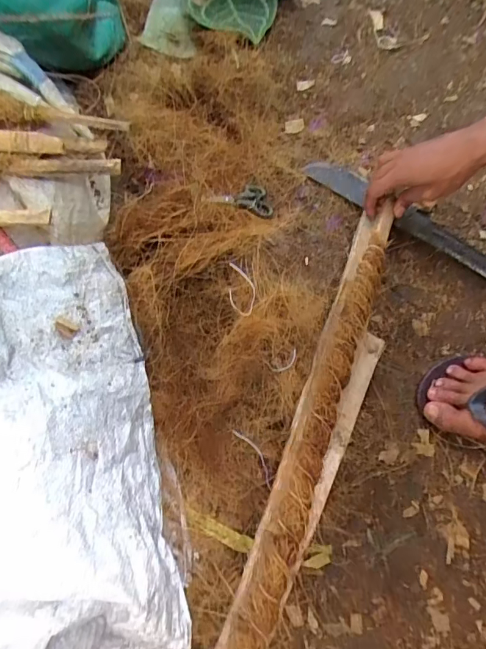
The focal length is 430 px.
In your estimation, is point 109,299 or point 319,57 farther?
point 319,57

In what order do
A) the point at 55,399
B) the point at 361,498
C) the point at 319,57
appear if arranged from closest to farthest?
the point at 55,399, the point at 361,498, the point at 319,57

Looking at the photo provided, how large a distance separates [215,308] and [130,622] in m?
0.343

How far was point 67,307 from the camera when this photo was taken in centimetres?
49.1

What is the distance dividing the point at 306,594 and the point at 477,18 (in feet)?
3.438

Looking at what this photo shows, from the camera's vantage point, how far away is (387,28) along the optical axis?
83.2cm

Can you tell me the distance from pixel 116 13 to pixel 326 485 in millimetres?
805

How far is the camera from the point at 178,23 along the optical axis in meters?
0.761

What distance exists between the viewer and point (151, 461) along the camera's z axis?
45.6 cm

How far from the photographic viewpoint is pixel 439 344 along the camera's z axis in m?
0.613

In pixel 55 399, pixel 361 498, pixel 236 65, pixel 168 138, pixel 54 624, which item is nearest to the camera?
pixel 54 624

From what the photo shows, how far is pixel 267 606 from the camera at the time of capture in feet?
1.359

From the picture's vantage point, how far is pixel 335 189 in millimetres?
691

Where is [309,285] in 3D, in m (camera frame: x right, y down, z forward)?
(0.097, -0.057, 0.633)

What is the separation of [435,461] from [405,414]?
0.225 feet

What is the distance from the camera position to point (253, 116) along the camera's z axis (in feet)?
2.316

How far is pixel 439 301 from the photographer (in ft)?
2.050

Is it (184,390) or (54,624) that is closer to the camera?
(54,624)

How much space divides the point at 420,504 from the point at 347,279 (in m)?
0.304

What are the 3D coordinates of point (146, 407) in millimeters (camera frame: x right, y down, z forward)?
(-106, 90, 474)

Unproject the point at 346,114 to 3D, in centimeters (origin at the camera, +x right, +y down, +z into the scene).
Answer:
(17.5, -35.5, 73.5)

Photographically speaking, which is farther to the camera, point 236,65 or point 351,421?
point 236,65

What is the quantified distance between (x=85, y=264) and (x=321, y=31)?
658 millimetres
